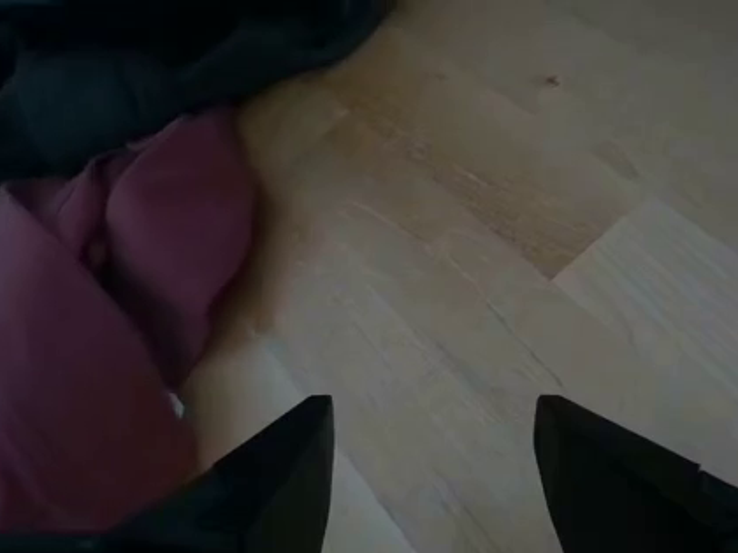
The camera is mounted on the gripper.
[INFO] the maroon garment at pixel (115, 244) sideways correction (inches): left 4.2
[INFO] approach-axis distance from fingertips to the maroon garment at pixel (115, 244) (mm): 108
